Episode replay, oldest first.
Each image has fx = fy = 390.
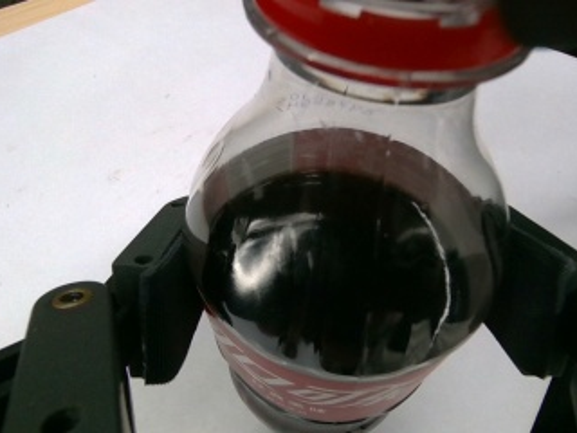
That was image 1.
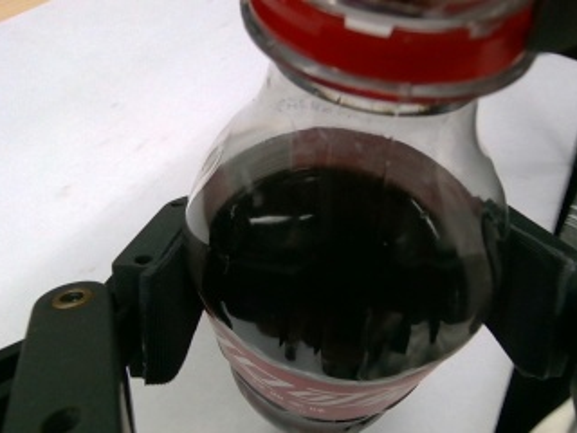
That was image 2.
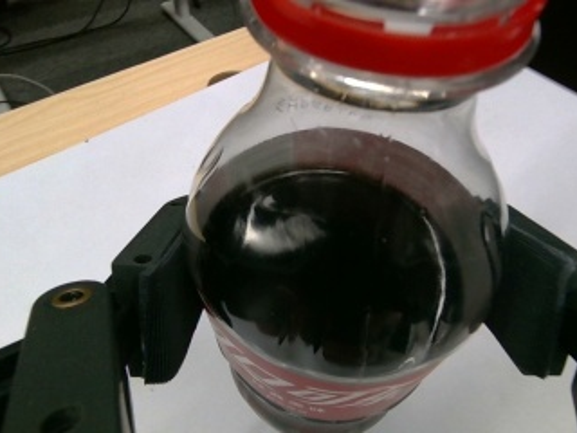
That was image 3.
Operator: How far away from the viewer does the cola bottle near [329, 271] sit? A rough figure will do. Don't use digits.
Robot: three inches
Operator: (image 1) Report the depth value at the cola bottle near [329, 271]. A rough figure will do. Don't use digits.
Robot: three inches
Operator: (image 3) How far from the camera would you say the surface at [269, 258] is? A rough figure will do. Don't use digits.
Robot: three inches
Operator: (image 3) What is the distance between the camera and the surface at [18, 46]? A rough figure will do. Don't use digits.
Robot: fifty-seven inches
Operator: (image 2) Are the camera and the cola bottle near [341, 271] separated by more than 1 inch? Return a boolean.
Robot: true
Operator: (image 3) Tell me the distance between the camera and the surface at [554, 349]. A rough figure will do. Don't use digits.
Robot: three inches
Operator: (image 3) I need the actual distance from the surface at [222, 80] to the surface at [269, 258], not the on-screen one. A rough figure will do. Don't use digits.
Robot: thirteen inches
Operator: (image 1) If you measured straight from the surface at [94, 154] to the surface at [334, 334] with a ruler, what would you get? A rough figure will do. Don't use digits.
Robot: ten inches
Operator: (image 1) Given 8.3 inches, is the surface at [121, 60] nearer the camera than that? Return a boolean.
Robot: false
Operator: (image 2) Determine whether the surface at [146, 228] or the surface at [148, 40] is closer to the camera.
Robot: the surface at [146, 228]
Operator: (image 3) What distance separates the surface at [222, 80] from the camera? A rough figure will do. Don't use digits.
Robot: fourteen inches
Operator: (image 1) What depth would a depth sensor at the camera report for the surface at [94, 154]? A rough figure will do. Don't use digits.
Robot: eleven inches
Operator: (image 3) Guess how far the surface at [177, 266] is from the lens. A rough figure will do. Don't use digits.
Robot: three inches
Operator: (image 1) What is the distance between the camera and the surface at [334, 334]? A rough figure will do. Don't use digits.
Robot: three inches
